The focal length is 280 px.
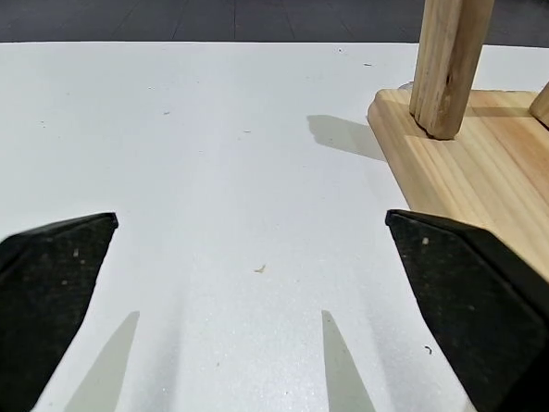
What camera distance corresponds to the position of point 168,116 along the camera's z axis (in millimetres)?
244

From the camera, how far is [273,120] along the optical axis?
25.0 centimetres

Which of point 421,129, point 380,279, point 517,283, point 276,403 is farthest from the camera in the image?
point 421,129

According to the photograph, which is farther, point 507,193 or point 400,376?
point 507,193

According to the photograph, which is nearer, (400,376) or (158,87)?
(400,376)

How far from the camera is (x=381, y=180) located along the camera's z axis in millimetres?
210

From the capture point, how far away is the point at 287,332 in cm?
13.3

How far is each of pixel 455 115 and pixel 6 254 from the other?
241 mm

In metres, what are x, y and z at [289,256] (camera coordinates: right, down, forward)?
(0.008, 0.030, 0.162)

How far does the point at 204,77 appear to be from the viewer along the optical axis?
11.32 inches

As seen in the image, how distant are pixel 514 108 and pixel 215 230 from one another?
272 millimetres

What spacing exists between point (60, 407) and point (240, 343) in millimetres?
76

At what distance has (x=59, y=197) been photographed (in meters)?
0.182

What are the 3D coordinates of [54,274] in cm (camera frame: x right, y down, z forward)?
(-5.5, 1.7, 6.9)

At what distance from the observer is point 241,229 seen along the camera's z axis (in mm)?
174

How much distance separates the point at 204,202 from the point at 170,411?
114 millimetres

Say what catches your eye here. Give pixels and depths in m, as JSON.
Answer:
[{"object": "board", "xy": [477, 165], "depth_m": 0.194}]

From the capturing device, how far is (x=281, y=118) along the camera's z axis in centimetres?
25.1
